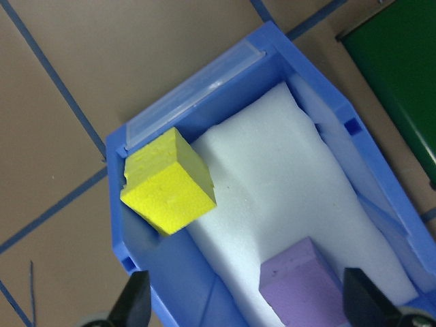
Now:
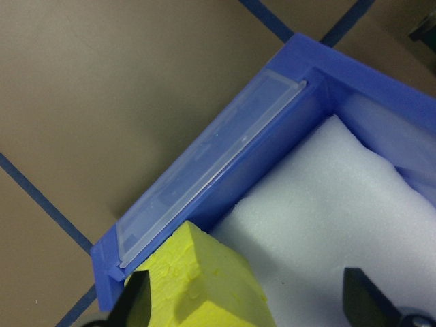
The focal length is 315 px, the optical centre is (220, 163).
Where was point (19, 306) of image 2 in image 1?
[39, 177]
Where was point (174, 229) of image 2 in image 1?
[164, 131]
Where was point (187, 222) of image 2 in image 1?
[173, 127]
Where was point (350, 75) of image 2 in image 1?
[286, 52]
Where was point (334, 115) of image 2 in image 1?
[283, 81]
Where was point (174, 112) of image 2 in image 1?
[180, 59]
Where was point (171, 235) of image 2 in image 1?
[162, 134]
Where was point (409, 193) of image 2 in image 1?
[320, 143]
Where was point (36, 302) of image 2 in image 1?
[53, 176]
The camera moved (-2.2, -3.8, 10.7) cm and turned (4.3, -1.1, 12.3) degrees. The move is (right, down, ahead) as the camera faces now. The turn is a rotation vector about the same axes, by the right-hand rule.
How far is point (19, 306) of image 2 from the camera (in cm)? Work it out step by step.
Same point in image 1: (39, 177)
Lens distortion: small
Corrected for the turn = (39, 177) rotated by (-4.3, 1.1, -12.3) degrees = (55, 238)
Parallax in y = 238 - 306 = -68 px
Pixels from centre = 238 - 163 = 75 px
Depth = (focal length * move down - pixels from centre * move ahead) / parallax = (315 * (-3.8) - 75 * 10.7) / (-68) = (-1197 - 802.5) / (-68) = -1999.5 / (-68) = 29.4 cm
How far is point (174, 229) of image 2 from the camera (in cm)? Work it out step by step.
Same point in image 1: (164, 131)
Lens distortion: small
Corrected for the turn = (164, 131) rotated by (-4.3, 1.1, -12.3) degrees = (167, 167)
Parallax in y = 167 - 229 = -62 px
Pixels from centre = 167 - 163 = 4 px
Depth = (focal length * move down - pixels from centre * move ahead) / parallax = (315 * (-3.8) - 4 * 10.7) / (-62) = (-1197 - 42.8) / (-62) = -1239.8 / (-62) = 20.0 cm
